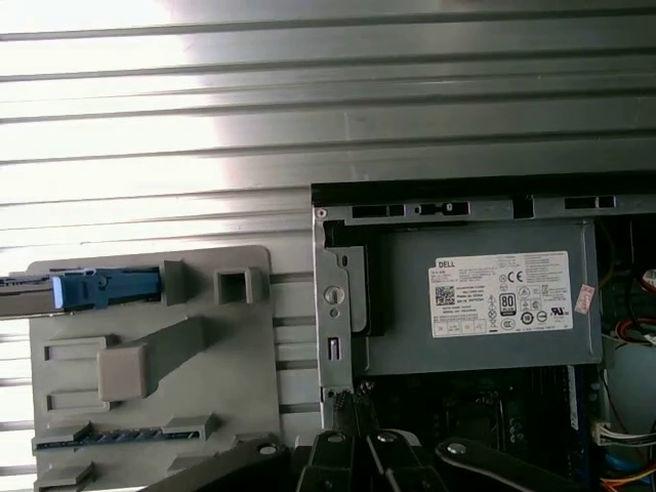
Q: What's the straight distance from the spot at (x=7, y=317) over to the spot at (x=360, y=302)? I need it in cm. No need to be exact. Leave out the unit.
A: 19
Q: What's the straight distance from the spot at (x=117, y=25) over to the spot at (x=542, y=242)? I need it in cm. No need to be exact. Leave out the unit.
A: 41
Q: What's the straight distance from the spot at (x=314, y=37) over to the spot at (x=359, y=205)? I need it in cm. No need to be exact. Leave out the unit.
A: 25
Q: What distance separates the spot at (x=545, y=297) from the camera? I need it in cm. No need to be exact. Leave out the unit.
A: 22
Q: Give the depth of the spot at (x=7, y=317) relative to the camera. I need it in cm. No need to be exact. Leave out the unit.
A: 22
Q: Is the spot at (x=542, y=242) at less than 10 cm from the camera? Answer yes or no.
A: no
